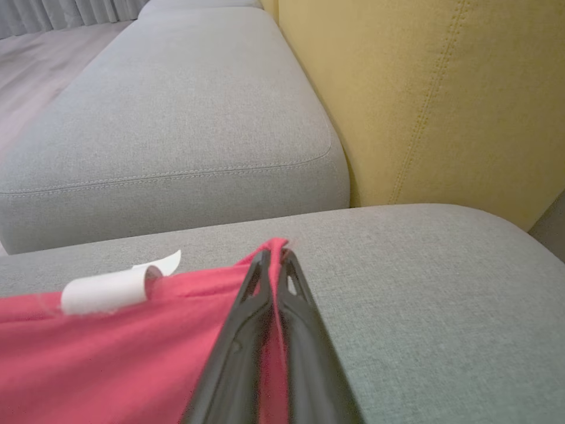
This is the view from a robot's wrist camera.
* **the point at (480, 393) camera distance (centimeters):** 16
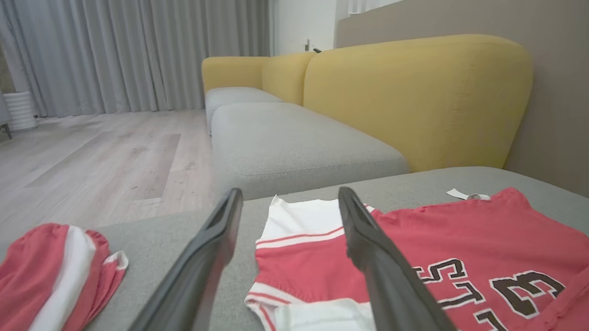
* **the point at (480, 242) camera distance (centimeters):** 27
